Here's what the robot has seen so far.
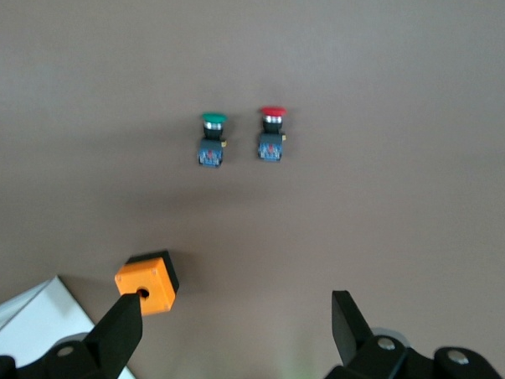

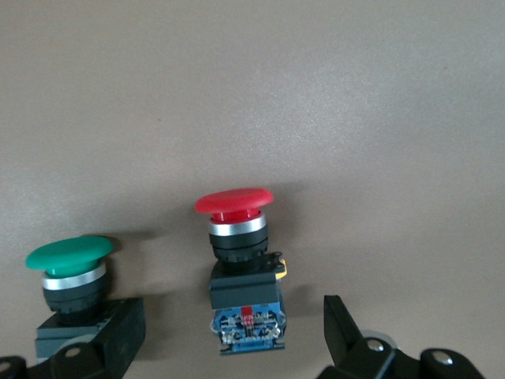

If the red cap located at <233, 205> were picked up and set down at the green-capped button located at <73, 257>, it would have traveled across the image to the left.
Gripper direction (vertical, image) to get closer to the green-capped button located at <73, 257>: up.
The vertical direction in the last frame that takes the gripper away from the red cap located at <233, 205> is down.
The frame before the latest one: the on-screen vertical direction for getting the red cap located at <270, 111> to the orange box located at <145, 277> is down
